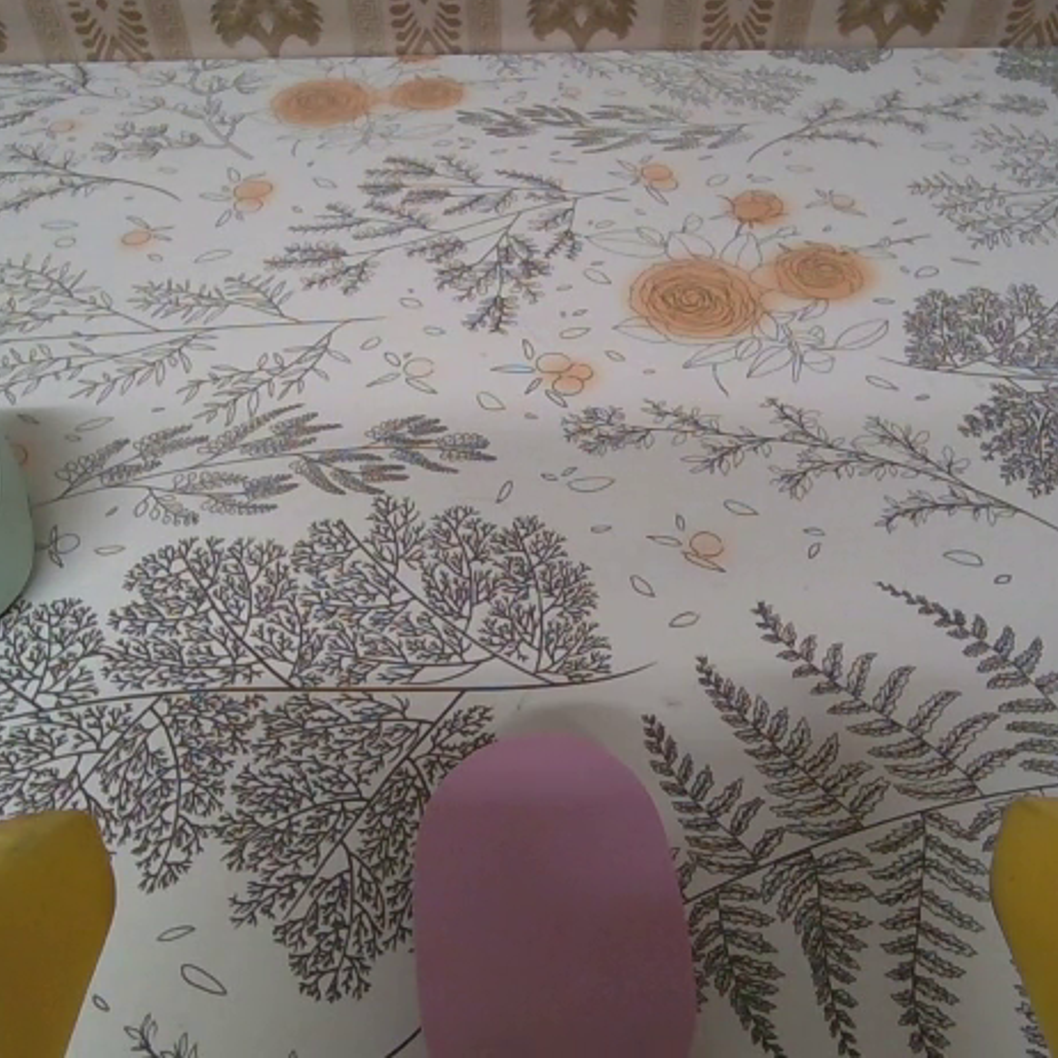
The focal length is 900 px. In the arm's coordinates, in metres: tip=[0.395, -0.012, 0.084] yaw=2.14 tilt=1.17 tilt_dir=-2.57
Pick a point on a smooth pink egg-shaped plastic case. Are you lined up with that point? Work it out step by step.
Smooth pink egg-shaped plastic case: pixel (548, 903)
Where the gripper would land if it went straight down: (553, 970)
Gap right in the picture ≈ 0.000 m
Gap up in the picture ≈ 0.009 m
Picture right, in the arm's axes = (cos(yaw), sin(yaw)) = (cos(2.14), sin(2.14)) = (-0.539, 0.842)
Picture up, in the arm's axes = (-sin(yaw), cos(yaw)) = (-0.842, -0.539)
Move = gap right · picture right + gap up · picture up = 0.000 · (-0.539, 0.842) + 0.009 · (-0.842, -0.539) = (-0.008, -0.005) m
Goal = tip + move = (0.395, -0.012) + (-0.008, -0.005) = (0.387, -0.017) m
Distance to move = √((-0.008)² + (-0.005)²) = 0.009 m
Lined up (within 0.02 m)? 0.009 < 0.02, so yes
